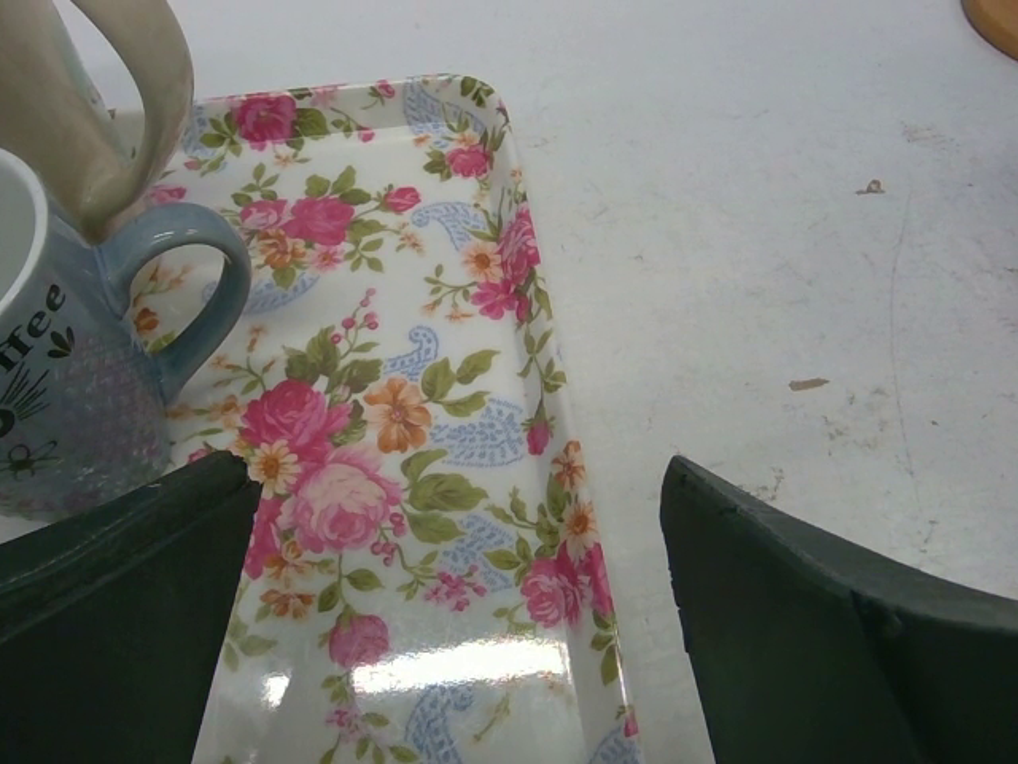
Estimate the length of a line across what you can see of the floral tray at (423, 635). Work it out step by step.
Actual size ~ 11.9 cm
Edge pixels: (174, 448), (569, 417)
Apparent size = sqrt((569 - 174)**2 + (448 - 417)**2) = 396 px
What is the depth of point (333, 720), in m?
0.172
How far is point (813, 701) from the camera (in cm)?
7.9
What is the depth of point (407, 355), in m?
0.222
